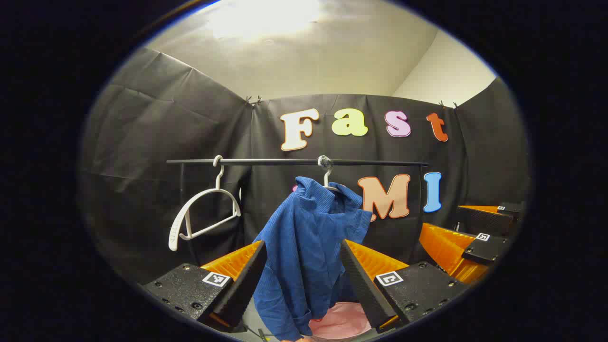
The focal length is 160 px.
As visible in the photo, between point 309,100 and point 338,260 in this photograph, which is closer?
point 338,260

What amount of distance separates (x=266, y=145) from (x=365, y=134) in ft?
2.186

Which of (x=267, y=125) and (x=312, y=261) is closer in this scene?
(x=312, y=261)

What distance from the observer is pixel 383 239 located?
74.2 cm

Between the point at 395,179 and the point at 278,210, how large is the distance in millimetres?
756

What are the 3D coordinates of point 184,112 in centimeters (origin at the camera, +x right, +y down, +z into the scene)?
(-58.0, -33.6, 50.5)

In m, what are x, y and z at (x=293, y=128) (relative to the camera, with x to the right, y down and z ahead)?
(-0.073, -0.347, 0.989)

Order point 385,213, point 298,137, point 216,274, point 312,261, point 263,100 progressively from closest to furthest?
point 216,274 < point 312,261 < point 385,213 < point 298,137 < point 263,100

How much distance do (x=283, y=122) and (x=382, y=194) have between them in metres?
0.848

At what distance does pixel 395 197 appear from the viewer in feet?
2.425

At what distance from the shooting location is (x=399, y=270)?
62 mm

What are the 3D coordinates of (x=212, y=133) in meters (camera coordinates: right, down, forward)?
(-0.510, -0.252, 0.711)

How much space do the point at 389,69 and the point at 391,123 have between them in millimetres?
1582

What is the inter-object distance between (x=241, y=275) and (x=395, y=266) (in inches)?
4.29

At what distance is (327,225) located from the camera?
0.291m

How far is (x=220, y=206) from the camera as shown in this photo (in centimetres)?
70.5

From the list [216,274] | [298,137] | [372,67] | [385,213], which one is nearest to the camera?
[216,274]

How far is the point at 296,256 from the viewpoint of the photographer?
23.6 centimetres

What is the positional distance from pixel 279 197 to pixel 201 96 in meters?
0.861

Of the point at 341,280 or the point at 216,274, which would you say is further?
the point at 341,280

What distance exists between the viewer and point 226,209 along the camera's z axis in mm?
741

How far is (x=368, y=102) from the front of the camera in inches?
36.32

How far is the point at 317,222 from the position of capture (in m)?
0.288
